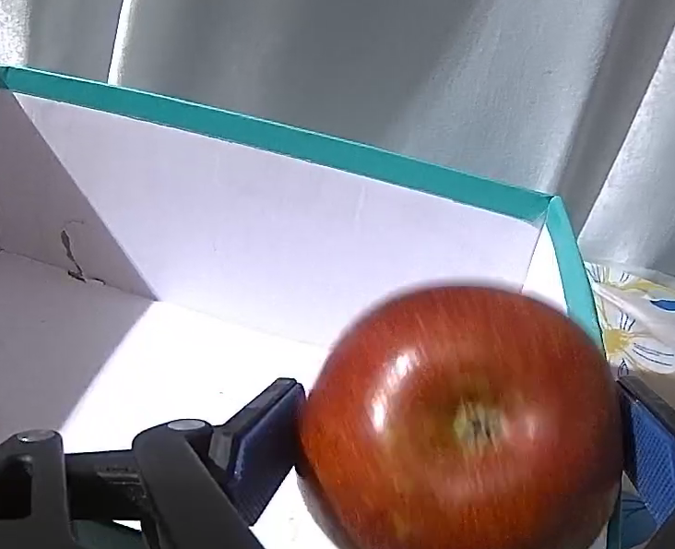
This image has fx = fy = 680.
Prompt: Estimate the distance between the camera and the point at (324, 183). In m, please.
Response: 0.298 m

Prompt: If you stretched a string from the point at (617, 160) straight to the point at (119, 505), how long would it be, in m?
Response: 0.427 m

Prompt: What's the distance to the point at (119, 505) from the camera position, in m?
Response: 0.091 m

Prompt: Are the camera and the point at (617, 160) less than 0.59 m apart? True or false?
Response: True

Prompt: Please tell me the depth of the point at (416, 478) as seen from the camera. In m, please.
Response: 0.106 m

